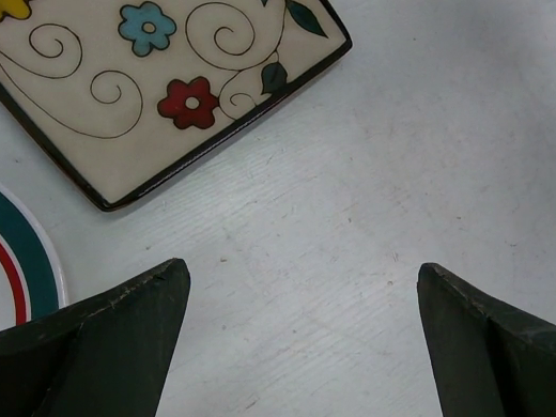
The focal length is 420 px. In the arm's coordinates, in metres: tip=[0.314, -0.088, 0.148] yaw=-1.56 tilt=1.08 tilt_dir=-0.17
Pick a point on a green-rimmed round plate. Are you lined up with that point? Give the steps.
Green-rimmed round plate: at (14, 252)
Spot straight below the gripper: (242, 282)
Offset right in the image ≈ -0.128 m
Offset up in the image ≈ 0.014 m
Image right, in the arm's axes = (cos(yaw), sin(yaw)) = (cos(-1.56), sin(-1.56)) = (0.011, -1.000)
Image up, in the arm's axes = (-sin(yaw), cos(yaw)) = (1.000, 0.011)
Move = offset right * image right + offset up * image up = -0.128 * (0.011, -1.000) + 0.014 * (1.000, 0.011) = (0.013, 0.128) m
Goal = tip + move = (0.314, -0.088) + (0.013, 0.128) = (0.327, 0.040) m
Length of the move = sqrt(0.013^2 + 0.128^2) = 0.129 m
Lined up (within 0.02 m)? 0.129 >= 0.02, so no
